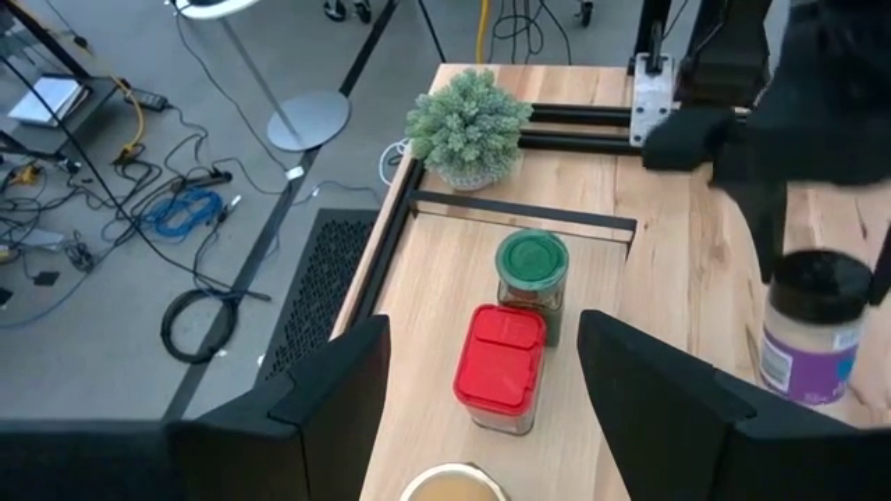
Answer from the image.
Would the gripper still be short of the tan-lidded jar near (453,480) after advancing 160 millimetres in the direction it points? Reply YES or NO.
NO
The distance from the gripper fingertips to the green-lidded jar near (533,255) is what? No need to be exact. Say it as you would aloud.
one hundred seventy-six millimetres
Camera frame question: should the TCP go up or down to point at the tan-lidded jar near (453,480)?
down
